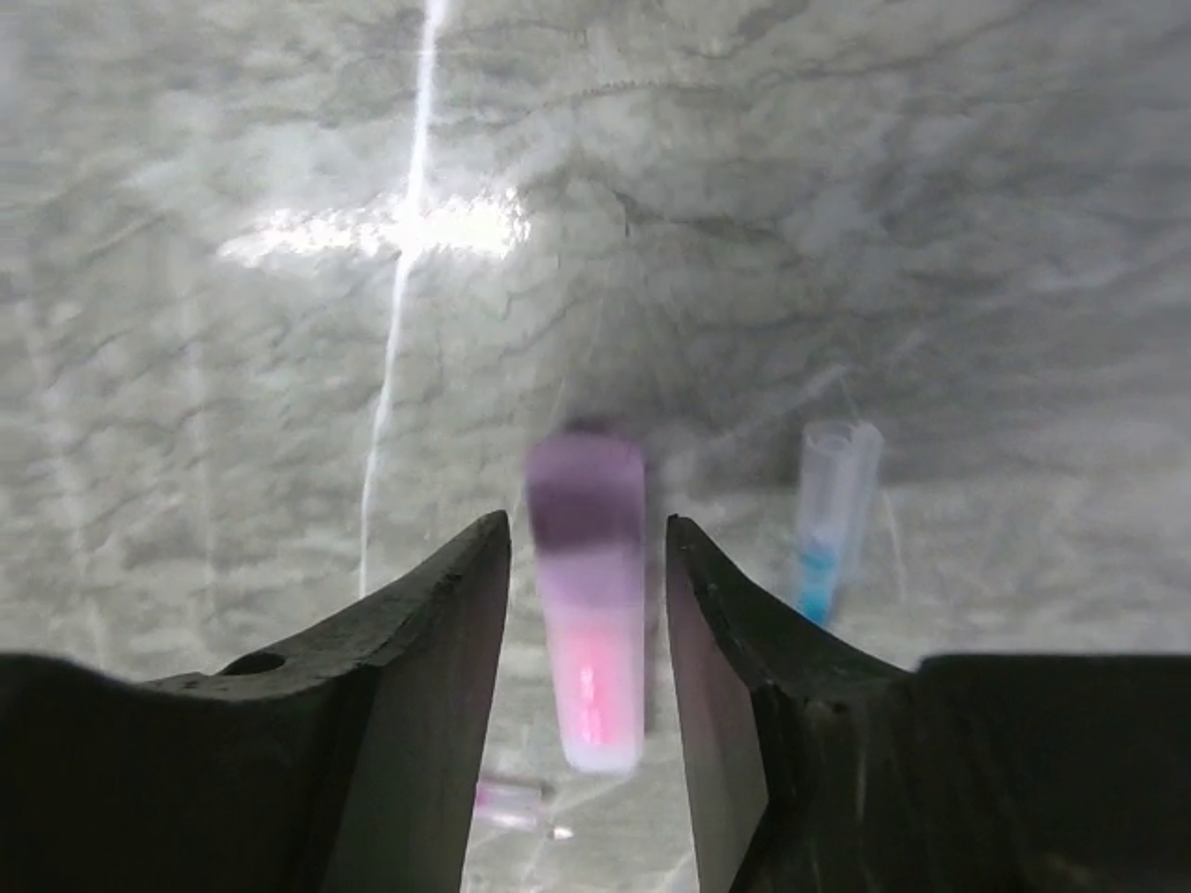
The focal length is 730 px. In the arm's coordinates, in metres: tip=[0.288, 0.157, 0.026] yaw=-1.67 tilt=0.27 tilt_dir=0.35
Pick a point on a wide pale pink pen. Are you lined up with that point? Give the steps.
Wide pale pink pen: at (585, 479)
Going straight down, the gripper lands at: (583, 533)
Error right in the picture ~ 0.001 m
Error up in the picture ~ 0.015 m
Picture right, in the arm's axes = (cos(yaw), sin(yaw)) = (cos(-1.67), sin(-1.67)) = (-0.099, -0.995)
Picture up, in the arm's axes = (-sin(yaw), cos(yaw)) = (0.995, -0.099)
Move = error right * picture right + error up * picture up = 0.001 * (-0.099, -0.995) + 0.015 * (0.995, -0.099) = (0.015, -0.002) m
New position = tip + move = (0.288, 0.157) + (0.015, -0.002) = (0.303, 0.155) m
Distance to move = sqrt(0.015**2 + (-0.002)**2) = 0.015 m
Lined up (within 0.02 m)? 0.015 < 0.02, so yes
